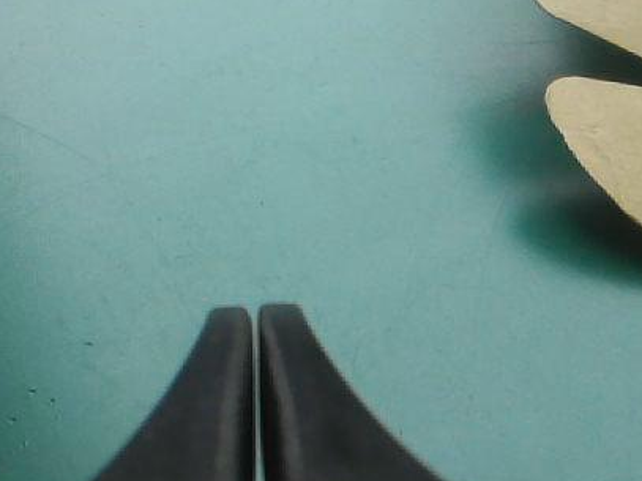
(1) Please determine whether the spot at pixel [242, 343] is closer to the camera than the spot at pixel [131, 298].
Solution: Yes.
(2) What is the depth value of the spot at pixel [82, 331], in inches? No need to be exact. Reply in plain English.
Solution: It's roughly 14 inches from the lens.
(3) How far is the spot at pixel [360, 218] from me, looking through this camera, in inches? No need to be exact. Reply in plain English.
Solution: I'd estimate 16 inches.
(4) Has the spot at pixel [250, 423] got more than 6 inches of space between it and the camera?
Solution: No.
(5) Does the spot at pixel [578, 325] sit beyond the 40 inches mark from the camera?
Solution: No.
